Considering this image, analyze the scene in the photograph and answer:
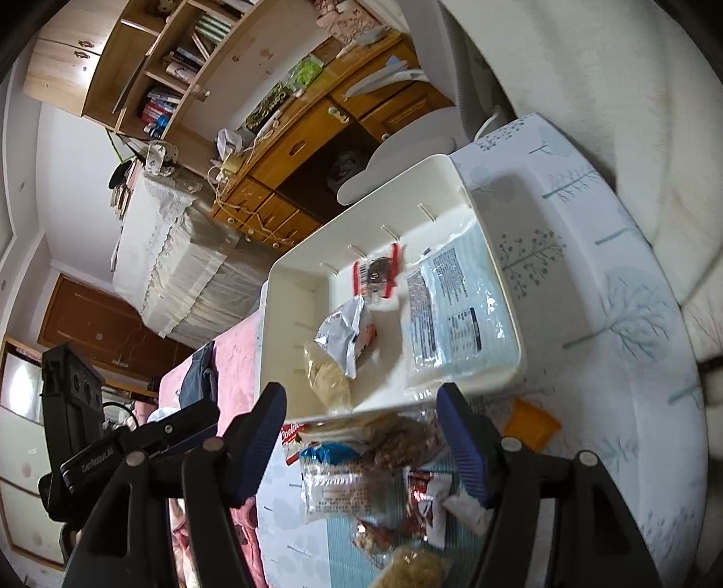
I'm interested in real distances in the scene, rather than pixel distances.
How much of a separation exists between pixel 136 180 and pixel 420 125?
1.485 metres

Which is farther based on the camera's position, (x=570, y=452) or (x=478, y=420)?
(x=570, y=452)

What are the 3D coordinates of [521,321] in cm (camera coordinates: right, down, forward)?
(15.7, 2.5, 24.8)

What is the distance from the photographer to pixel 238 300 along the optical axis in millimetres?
1735

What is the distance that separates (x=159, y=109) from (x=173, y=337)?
1.960m

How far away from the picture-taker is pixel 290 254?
16.52 inches

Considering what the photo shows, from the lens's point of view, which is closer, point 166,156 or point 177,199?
point 166,156

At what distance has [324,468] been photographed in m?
0.275

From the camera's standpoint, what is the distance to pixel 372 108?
89.0 cm

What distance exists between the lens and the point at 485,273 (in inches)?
10.10

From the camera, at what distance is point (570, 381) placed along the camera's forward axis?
195 mm

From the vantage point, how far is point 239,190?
1.157m

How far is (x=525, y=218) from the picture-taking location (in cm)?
27.9

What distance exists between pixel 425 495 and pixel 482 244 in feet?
0.851

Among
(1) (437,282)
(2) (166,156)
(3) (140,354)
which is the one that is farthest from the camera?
(3) (140,354)

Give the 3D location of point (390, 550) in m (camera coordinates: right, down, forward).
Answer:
(0.031, 0.272, 0.212)

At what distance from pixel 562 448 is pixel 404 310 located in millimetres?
236

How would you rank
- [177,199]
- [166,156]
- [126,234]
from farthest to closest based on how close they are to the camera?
[126,234] → [177,199] → [166,156]

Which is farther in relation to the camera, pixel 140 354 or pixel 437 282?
pixel 140 354

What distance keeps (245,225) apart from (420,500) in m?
1.410

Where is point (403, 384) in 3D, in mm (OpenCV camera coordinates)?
(48, 102, 309)

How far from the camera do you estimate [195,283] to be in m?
1.551

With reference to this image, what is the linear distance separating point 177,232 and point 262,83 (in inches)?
36.02
